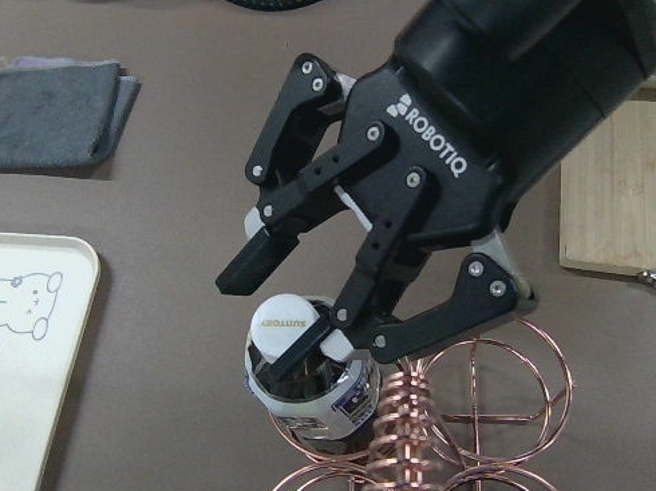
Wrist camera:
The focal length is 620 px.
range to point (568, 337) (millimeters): 467
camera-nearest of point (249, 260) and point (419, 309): point (249, 260)
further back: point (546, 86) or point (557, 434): point (557, 434)
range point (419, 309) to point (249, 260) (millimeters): 243
